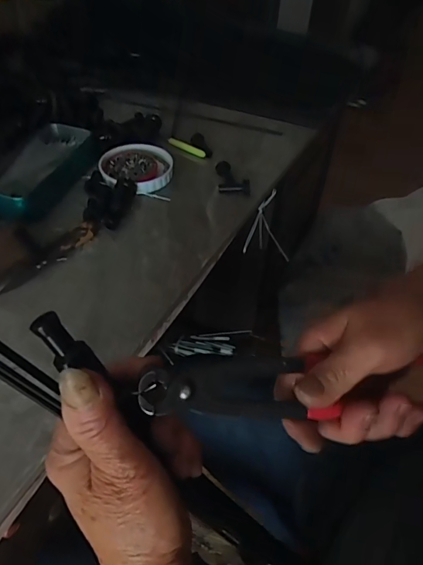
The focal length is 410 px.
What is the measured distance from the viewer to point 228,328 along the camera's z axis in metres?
1.301

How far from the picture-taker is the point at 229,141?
598mm

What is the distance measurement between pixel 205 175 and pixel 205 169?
0.014 m

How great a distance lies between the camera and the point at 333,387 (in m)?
0.232

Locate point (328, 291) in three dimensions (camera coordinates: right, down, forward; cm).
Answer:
(26.5, 2.1, 91.9)

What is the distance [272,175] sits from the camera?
1.889 ft

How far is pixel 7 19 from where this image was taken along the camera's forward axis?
0.833 metres

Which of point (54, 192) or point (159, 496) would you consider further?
point (54, 192)

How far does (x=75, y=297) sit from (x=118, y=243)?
0.278 ft

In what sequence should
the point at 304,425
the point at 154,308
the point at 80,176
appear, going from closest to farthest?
the point at 304,425 < the point at 154,308 < the point at 80,176

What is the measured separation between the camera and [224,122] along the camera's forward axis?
2.104 ft

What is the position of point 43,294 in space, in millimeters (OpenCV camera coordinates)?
(-157, 12, 394)

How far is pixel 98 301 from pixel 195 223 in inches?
5.72

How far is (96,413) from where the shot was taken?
0.197 metres

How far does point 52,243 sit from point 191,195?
0.171 meters

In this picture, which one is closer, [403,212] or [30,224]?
[30,224]

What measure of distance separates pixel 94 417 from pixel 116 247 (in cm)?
27.2

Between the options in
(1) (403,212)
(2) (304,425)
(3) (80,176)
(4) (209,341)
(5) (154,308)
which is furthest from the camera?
(4) (209,341)

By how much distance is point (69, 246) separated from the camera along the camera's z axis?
1.448 ft

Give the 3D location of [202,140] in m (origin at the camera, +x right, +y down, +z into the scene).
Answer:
(-0.012, -0.195, 0.581)

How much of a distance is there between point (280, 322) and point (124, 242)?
0.838 m

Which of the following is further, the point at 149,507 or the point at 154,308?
the point at 154,308

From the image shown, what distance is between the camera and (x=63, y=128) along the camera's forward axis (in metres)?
0.559
